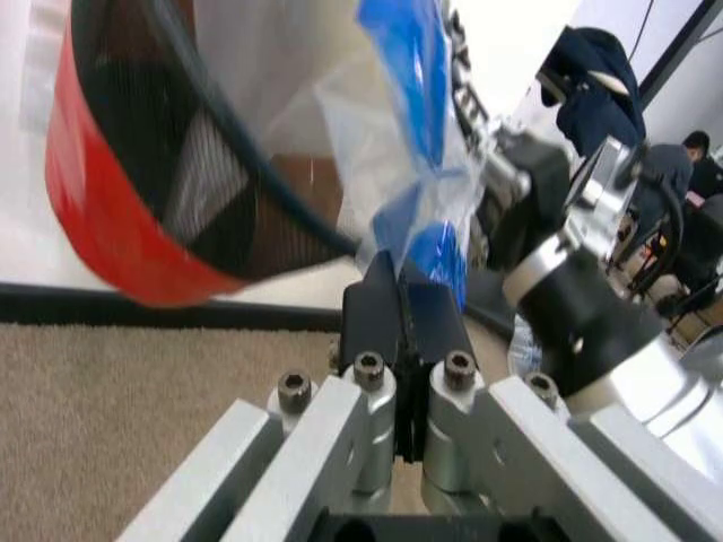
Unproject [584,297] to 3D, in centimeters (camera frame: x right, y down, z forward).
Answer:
(12.4, 0.9, 20.0)

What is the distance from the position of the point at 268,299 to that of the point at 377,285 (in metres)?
0.57

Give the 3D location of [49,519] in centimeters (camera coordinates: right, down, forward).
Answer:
(-32.4, 19.1, 37.9)

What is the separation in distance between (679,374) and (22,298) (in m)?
0.64

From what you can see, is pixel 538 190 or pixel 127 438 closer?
pixel 538 190

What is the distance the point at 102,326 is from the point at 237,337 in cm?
20.1

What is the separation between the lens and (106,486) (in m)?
0.42

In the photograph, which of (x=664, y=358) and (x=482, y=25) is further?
(x=482, y=25)

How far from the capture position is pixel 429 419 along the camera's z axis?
90 millimetres

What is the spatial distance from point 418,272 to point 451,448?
51mm

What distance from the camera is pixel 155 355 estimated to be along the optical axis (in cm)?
54.2

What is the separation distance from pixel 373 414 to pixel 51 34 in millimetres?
389

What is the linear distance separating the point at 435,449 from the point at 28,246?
1.733 feet

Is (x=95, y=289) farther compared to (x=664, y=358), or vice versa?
(x=95, y=289)

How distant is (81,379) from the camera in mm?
467

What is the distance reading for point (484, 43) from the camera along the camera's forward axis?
569mm

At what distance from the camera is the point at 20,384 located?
1.402 ft

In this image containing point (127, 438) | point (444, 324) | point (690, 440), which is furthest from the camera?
point (127, 438)

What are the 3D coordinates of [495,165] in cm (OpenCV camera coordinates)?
(8.2, -5.0, 22.0)

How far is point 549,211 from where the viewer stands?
0.21 meters

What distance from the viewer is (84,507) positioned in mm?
399

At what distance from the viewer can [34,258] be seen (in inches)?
17.04

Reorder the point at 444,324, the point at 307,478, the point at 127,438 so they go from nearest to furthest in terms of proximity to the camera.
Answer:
the point at 307,478 < the point at 444,324 < the point at 127,438
